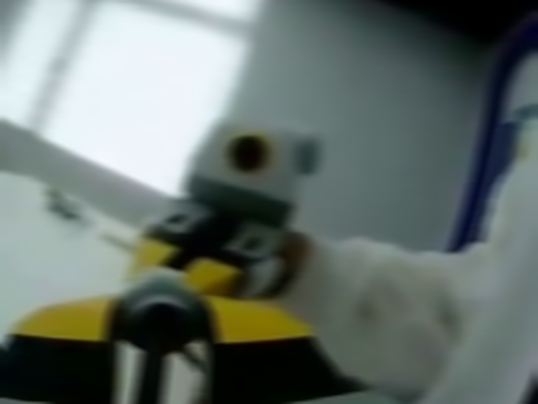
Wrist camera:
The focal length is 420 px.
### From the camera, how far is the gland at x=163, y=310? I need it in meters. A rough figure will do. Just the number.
0.1

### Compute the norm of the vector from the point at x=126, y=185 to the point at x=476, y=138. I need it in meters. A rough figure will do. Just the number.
2.2

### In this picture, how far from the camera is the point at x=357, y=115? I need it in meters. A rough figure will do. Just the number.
2.4

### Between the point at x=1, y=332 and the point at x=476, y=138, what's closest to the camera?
point at x=1, y=332

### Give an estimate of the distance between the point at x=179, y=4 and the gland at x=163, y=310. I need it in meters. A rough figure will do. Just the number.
2.6

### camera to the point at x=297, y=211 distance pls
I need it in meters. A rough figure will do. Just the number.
2.4

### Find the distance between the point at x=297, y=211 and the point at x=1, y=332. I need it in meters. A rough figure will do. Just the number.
2.0

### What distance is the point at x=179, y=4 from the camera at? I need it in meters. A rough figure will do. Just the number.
2.3

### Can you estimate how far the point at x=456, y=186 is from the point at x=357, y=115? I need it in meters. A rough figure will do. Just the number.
0.8

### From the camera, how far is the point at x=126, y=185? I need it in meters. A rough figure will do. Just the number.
2.3

